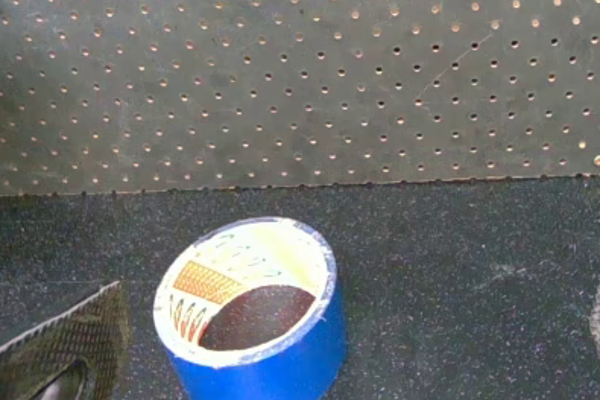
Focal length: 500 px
Query: As seen from the camera, a string stretched from the blue tape roll located at (251, 309) to the gripper would run in which direction, left or right?
Result: right
Query: For 'the gripper does not have the blue tape roll located at (251, 309) on its ___ side' to be accurate in the camera view, which word goes in the blank, right or left?
Result: right
